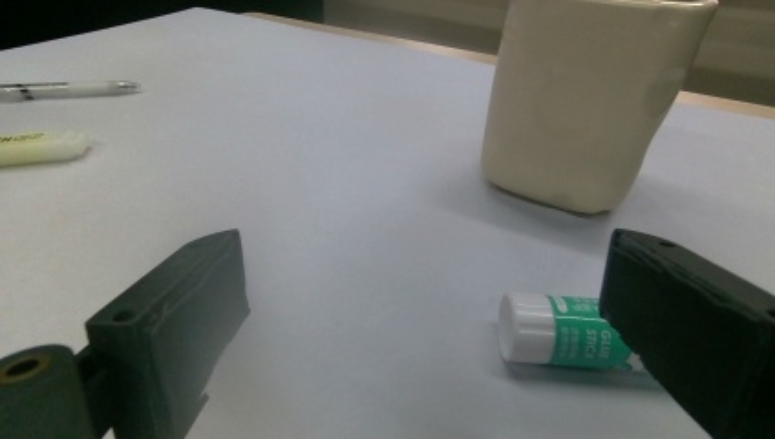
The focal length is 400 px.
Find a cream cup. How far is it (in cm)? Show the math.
Pixel: (587, 101)
Opposite edges: (493, 76), (667, 111)
Span in pixels = sqrt((667 - 493)^2 + (111 - 76)^2) = 177 px
Actual span ≈ 8.1 cm
Distance from the camera = focal length * actual span / span in pixels = 400 * 8.1 / 177 = 18.3 cm
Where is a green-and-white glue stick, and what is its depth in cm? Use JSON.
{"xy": [552, 333], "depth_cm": 13.7}
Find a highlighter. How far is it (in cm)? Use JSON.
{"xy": [41, 149], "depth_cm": 25.1}
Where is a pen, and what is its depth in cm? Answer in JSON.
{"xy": [66, 88], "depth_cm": 33.5}
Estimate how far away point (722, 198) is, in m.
0.236
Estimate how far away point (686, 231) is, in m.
0.212
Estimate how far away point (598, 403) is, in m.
0.140
